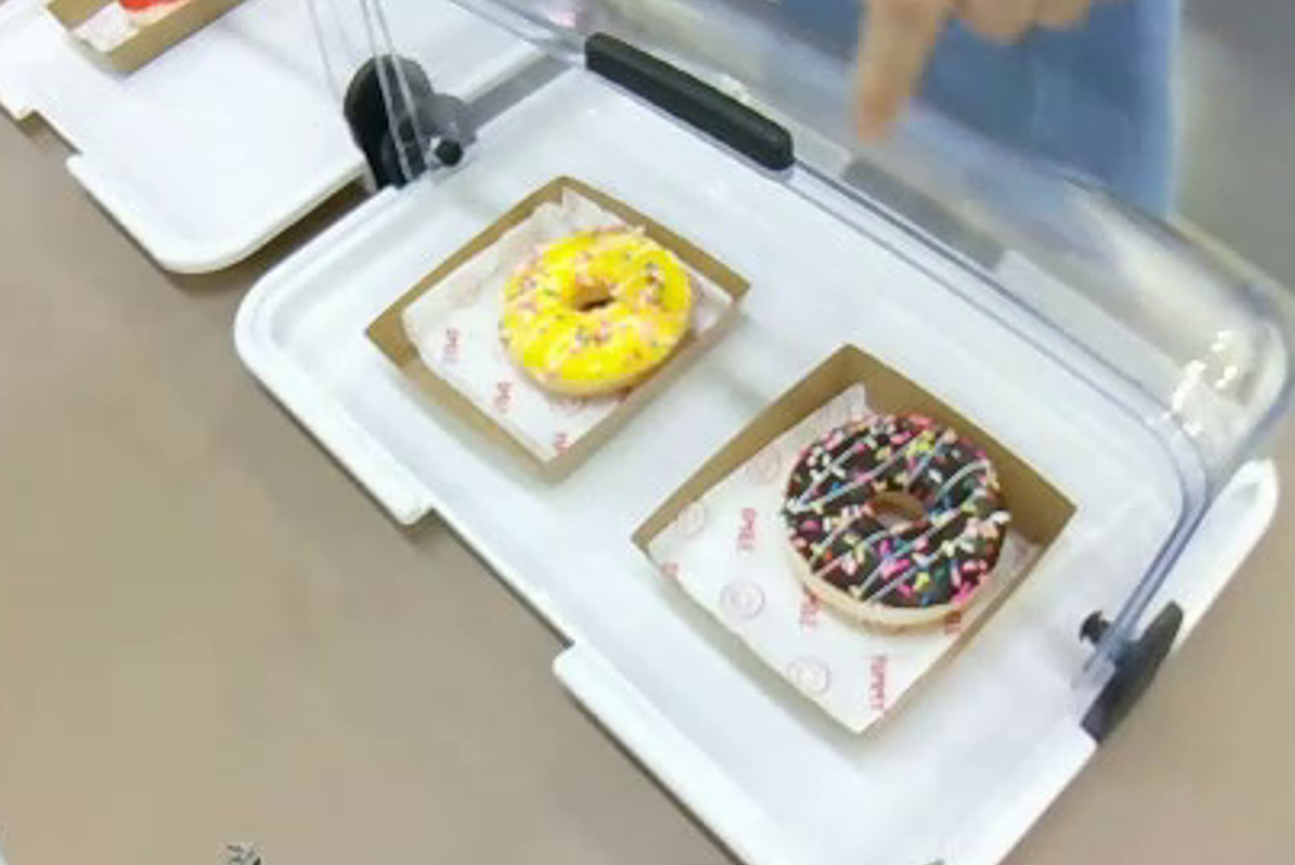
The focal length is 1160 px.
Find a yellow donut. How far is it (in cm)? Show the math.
Position in the image: (599, 310)
Edge pixels: (524, 366), (673, 254)
Apparent span = √((673 − 524)² + (366 − 254)²) = 186 px
Real span ≈ 9.2 cm
Depth = focal length × real span ÷ apparent span = 1160 × 9.2 ÷ 186 = 57.4 cm
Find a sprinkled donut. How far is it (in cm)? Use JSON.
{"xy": [891, 509], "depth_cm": 47.1}
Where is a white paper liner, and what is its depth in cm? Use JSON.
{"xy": [727, 541], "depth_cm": 50.1}
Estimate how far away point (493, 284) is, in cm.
58.5
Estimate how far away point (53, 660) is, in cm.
54.2
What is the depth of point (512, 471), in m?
0.538
